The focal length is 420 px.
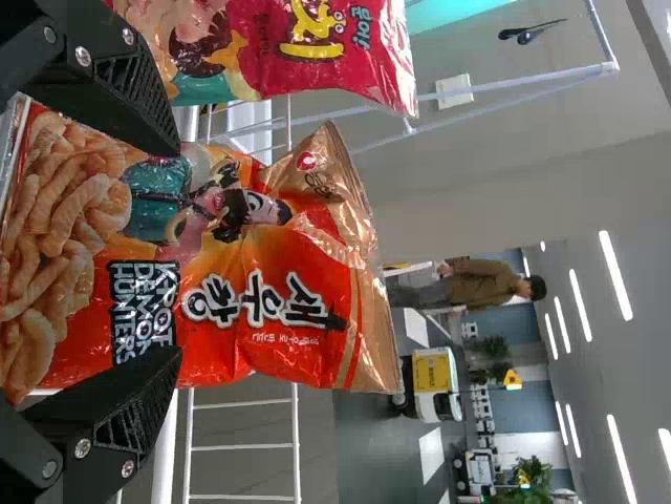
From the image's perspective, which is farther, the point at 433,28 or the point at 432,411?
the point at 432,411

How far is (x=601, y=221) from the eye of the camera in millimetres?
1700

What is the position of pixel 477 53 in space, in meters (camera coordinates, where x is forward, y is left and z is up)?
(1.477, -0.494, 0.708)

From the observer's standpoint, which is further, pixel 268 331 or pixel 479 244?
pixel 479 244

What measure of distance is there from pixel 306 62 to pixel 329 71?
1.7 centimetres

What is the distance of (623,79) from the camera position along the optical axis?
125.0cm

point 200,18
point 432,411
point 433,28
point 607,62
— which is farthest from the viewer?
point 432,411

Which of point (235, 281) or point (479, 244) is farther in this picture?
point (479, 244)

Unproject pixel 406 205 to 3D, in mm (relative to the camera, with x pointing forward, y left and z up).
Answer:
(1465, -233, 157)

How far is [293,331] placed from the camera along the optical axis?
0.170 meters

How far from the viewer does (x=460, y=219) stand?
1.612m

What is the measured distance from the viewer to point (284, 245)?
0.572 feet

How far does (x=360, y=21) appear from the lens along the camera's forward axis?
28.3 cm

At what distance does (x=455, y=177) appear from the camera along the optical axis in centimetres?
136.0

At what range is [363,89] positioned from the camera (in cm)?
29.0

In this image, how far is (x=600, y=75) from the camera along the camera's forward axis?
1080 mm

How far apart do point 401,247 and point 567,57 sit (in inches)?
36.71

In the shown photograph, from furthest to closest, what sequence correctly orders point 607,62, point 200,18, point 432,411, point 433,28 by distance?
point 432,411 → point 433,28 → point 607,62 → point 200,18

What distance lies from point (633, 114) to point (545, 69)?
0.309 m

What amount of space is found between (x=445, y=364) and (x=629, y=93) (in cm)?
348.0

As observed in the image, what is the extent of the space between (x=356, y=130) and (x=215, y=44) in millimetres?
1326

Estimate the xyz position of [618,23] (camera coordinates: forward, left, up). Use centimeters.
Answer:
(131.9, -89.5, 72.9)

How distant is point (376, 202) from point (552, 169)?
572mm
